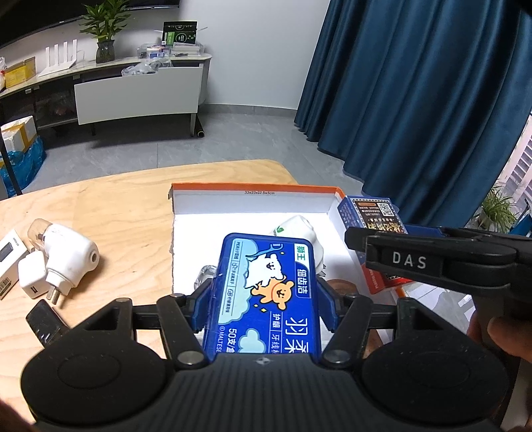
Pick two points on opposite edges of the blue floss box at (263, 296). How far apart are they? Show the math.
Physical size ≈ 5.5 cm
Endpoints: (211, 296), (317, 296)
Size in pixels = 317 - 211 = 106 px
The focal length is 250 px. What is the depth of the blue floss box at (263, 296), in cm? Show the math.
Depth = focal length · physical size / size in pixels = 250 · 5.5 / 106 = 13.0 cm
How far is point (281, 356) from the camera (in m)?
0.060
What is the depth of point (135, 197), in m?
0.319
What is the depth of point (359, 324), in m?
0.076
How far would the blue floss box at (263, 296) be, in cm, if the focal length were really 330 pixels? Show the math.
Depth = focal length · physical size / size in pixels = 330 · 5.5 / 106 = 17.1 cm
